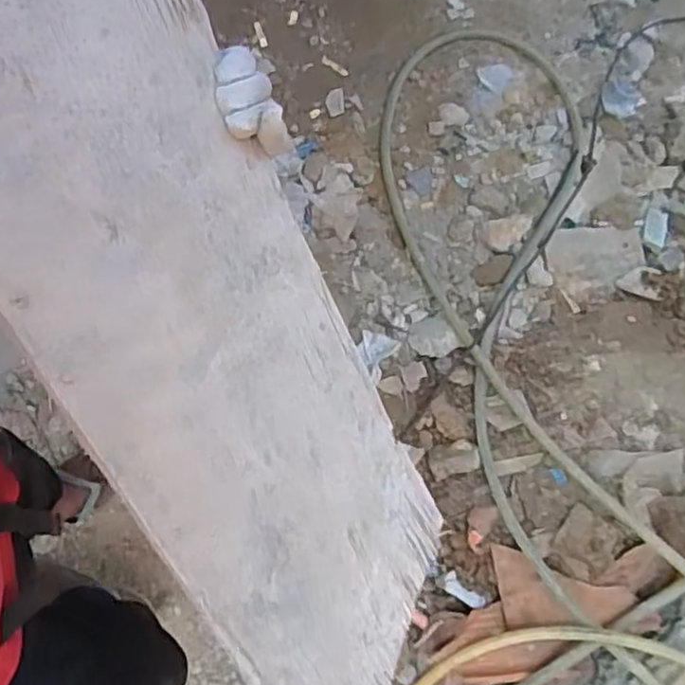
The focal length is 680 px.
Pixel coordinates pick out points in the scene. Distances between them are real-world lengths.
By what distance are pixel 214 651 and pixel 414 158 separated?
44.38 inches

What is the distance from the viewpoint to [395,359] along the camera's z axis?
1496mm

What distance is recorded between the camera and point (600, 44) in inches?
68.45

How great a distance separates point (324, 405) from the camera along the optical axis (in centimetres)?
63.5

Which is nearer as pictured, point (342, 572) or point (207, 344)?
point (207, 344)

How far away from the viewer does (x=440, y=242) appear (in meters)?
1.556

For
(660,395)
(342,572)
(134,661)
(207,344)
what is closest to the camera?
(207,344)

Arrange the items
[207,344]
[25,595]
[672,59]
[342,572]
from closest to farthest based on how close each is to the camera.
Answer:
[207,344] → [25,595] → [342,572] → [672,59]

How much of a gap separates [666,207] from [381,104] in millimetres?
683

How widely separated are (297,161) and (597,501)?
931mm

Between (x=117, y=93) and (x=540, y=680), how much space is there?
1.320 metres

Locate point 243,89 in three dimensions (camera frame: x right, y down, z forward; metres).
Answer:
(-0.082, -0.208, 0.535)

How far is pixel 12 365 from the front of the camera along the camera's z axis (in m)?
1.377

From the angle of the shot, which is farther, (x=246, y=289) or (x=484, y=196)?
(x=484, y=196)

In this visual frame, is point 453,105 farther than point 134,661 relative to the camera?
Yes

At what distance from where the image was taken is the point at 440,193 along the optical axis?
156.4 centimetres

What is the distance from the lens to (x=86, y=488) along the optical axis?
1310 millimetres

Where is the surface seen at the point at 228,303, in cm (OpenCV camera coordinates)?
(-9.1, -3.1, 52.4)

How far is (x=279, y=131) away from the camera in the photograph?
0.550 m

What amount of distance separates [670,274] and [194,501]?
1413 mm

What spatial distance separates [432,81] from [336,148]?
0.285 metres

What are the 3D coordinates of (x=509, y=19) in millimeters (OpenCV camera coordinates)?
(398, -795, 1685)

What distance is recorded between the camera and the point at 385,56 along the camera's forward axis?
158.2 centimetres
